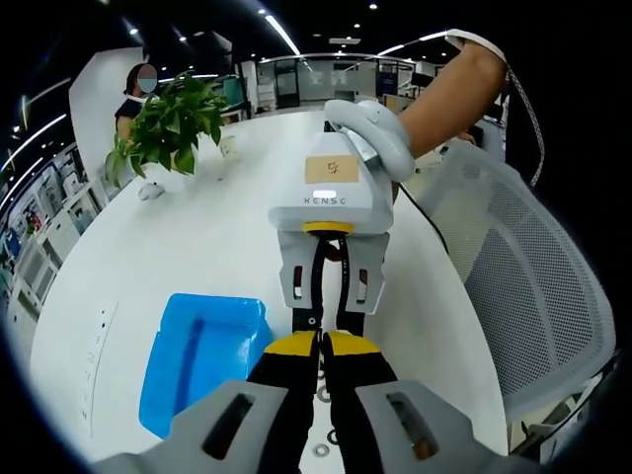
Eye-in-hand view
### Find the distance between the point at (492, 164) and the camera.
In this image, the depth of the point at (492, 164) is roughly 241 millimeters.

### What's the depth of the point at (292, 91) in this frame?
The distance between the lens and the point at (292, 91) is 5275 millimeters.

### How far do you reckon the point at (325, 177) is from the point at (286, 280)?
Measured point to point, the point at (325, 177) and the point at (286, 280) are 98 millimeters apart.

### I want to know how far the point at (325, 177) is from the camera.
The camera is separated from the point at (325, 177) by 94 millimeters.

